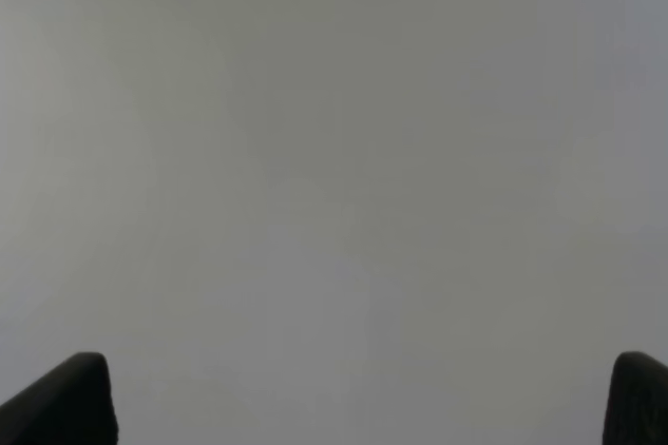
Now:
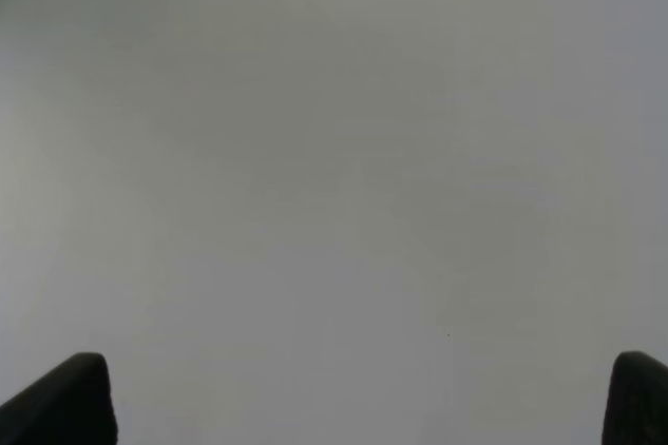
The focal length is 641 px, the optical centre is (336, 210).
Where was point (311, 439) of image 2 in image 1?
[252, 351]
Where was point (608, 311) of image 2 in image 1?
[560, 233]
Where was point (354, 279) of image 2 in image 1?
[304, 192]
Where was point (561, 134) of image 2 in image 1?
[541, 38]
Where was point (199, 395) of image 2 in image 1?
[134, 307]
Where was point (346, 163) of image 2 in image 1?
[303, 58]
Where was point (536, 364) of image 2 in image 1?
[483, 284]
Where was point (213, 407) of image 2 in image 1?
[149, 319]
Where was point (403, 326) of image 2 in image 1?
[353, 243]
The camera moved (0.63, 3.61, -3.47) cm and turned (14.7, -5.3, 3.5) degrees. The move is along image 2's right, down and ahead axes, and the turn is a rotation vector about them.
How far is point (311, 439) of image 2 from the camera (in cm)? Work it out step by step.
Match in image 1: (252, 351)
Lens distortion: small
Corrected for the turn = (252, 351) rotated by (-14.7, 5.3, -3.5) degrees = (322, 540)
Disparity in y = 540 - 439 = 101 px
Pixels from centre = 540 - 210 = 330 px
Depth = (focal length * move down - pixels from centre * move ahead) / disparity = (641 * 3.61 - 330 * (-3.47)) / 101 = (2314.01 - (-1145.1)) / 101 = 3459.11 / 101 = 34.2 cm
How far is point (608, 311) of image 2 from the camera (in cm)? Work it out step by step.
Match in image 1: (560, 233)
Lens distortion: small
Corrected for the turn = (560, 233) rotated by (-14.7, 5.3, -3.5) degrees = (647, 390)
Disparity in y = 390 - 311 = 79 px
Pixels from centre = 390 - 210 = 180 px
Depth = (focal length * move down - pixels from centre * move ahead) / disparity = (641 * 3.61 - 180 * (-3.47)) / 79 = (2314.01 - (-624.6)) / 79 = 2938.61 / 79 = 37.2 cm
